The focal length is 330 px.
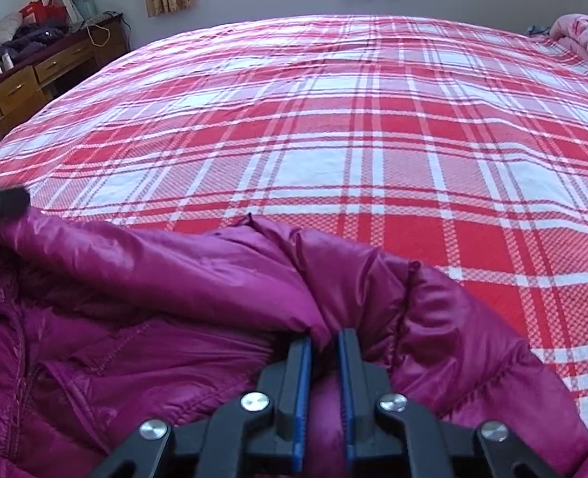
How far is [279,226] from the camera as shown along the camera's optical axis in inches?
6.04

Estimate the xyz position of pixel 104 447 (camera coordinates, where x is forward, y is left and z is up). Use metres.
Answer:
(0.091, 0.074, -0.076)

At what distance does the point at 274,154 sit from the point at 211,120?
11.4cm

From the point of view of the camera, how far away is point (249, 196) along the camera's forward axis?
0.691 feet

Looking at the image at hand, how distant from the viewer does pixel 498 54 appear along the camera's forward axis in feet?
1.472

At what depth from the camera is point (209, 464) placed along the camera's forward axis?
0.055 meters

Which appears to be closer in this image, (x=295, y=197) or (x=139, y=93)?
(x=295, y=197)

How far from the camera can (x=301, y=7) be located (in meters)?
1.644

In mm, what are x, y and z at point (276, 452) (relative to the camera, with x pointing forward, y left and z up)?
(65, 5, -49)

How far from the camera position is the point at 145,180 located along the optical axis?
0.251 metres

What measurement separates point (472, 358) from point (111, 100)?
618 mm

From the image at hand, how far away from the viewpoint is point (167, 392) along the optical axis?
103 millimetres

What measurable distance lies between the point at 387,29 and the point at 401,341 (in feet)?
2.377

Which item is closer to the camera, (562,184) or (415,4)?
(562,184)

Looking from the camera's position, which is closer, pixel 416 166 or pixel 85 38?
pixel 416 166

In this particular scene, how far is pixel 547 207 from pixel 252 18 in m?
2.143

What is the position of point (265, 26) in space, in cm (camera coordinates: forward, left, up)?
(77.5, 9.0, 58.2)

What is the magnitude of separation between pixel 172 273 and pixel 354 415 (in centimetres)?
8.7

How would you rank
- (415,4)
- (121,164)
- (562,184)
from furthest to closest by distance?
(415,4)
(121,164)
(562,184)

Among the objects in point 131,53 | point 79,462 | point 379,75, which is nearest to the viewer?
point 79,462

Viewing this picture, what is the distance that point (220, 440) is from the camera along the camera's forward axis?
63 mm

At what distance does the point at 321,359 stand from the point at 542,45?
0.932 metres

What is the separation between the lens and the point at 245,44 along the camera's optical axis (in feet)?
1.958
